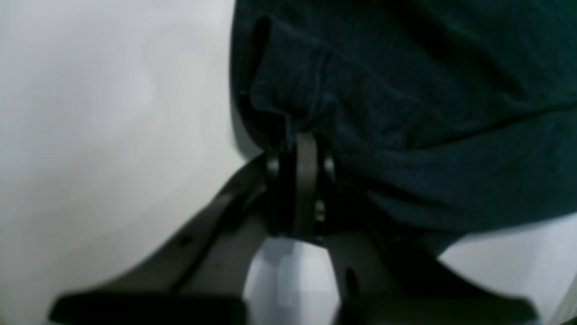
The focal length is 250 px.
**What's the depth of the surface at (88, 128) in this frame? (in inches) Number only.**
4.4

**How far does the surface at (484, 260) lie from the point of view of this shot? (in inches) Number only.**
6.8

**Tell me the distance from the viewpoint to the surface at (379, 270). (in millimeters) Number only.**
60

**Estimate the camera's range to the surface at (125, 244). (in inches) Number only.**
4.7

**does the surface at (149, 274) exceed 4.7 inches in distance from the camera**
Nope

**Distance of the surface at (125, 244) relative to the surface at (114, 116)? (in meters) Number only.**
0.062

